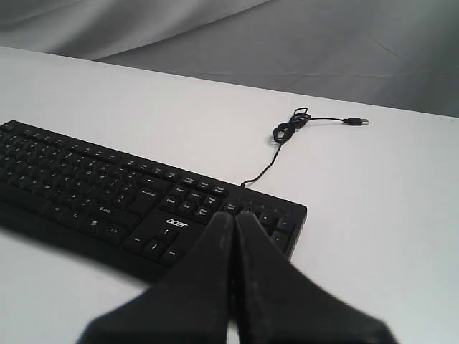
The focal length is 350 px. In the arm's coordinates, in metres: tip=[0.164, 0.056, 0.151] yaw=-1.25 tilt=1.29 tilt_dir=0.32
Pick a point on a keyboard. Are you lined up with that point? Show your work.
Keyboard: at (130, 197)
Going straight down, the gripper lands: below the image
Offset right in the image ≈ -0.102 m
Offset up in the image ≈ 0.206 m
Image right, in the arm's axes = (cos(yaw), sin(yaw)) = (cos(-1.25), sin(-1.25)) = (0.315, -0.949)
Image up, in the arm's axes = (-sin(yaw), cos(yaw)) = (0.949, 0.315)
Move = offset right × image right + offset up × image up = -0.102 × (0.315, -0.949) + 0.206 × (0.949, 0.315) = (0.163, 0.162) m
Goal = tip + move = (0.164, 0.056) + (0.163, 0.162) = (0.327, 0.218) m
Distance to move = √(0.163² + 0.162²) = 0.230 m
Lined up (within 0.02 m)? 0.230 ≥ 0.02, so no
